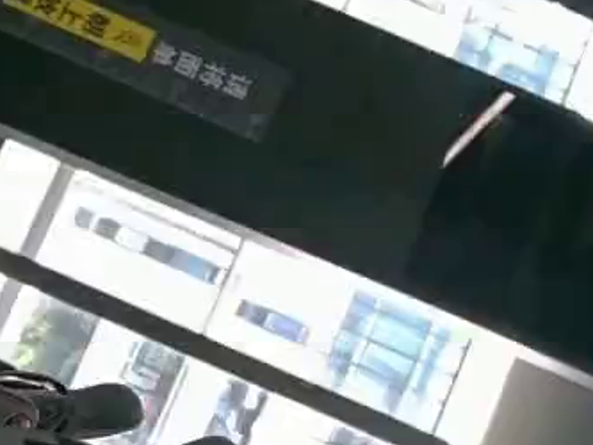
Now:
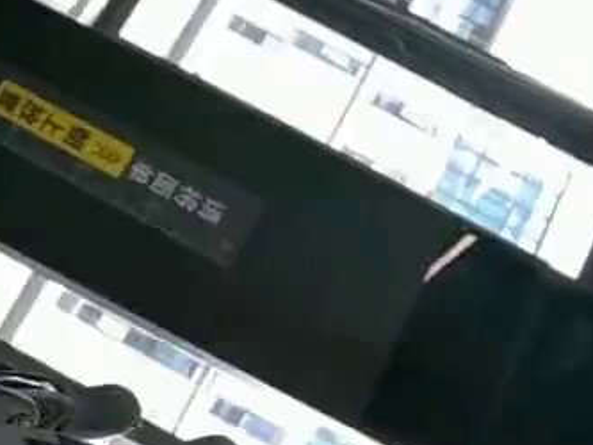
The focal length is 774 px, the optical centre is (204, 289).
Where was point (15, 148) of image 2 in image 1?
[33, 40]
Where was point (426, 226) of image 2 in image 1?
[460, 86]
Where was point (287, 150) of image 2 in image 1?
[308, 18]
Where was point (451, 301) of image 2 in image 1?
[485, 159]
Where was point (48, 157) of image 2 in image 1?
[69, 46]
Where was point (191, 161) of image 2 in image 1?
[214, 38]
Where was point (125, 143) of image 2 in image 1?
[146, 26]
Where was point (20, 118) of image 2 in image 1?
[37, 9]
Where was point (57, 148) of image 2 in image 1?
[77, 37]
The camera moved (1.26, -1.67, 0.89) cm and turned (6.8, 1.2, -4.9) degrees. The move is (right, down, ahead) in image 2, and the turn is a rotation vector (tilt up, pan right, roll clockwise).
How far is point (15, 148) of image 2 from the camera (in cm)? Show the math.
Match in image 1: (33, 40)
Lens distortion: small
Without the rotation = (33, 40) rotated by (-6.8, -1.2, 4.9) degrees = (39, 123)
Parallax in y = 123 - 148 = -25 px
Pixels from centre = 123 - 289 = -166 px
Depth = (focal length · move down - pixels from centre · move ahead) / parallax = (774 · (-1.67) - (-166) · 0.89) / (-25) = (-1292.58 - (-147.74)) / (-25) = -1144.84 / (-25) = 45.8 cm
